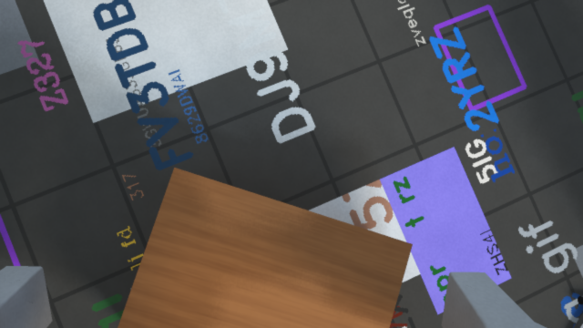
Checking: how far is the block located at (x=260, y=265) from my camera right now? Measure in inches. Just the number.
Answer:
4.2
What distance is the spot at pixel (x=51, y=106) from the camera at? Measure in inches. Just the number.
Answer:
5.4
What depth would a depth sensor at the camera report for the spot at pixel (x=192, y=41)? Measure in inches. Just the number.
Answer:
5.7
Quick one: depth of the spot at pixel (x=544, y=104)? Measure in inches. Just the number.
Answer:
6.2
